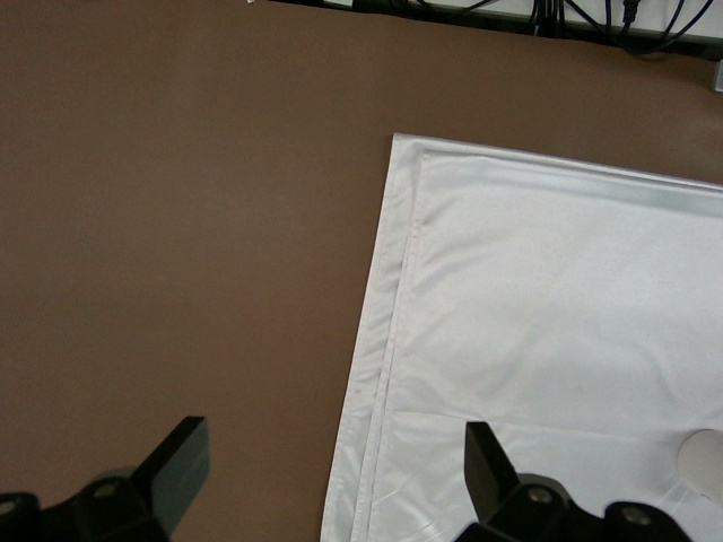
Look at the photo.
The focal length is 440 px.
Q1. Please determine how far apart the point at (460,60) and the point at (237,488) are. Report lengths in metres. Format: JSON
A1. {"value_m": 0.662}

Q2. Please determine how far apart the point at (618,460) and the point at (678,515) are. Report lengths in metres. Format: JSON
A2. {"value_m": 0.110}

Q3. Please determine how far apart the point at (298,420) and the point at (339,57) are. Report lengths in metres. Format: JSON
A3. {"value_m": 0.498}

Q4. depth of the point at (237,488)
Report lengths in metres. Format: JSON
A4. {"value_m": 0.614}

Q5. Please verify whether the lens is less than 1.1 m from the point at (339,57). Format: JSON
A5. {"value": true}

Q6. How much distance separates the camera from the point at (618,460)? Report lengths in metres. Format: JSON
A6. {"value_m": 0.592}

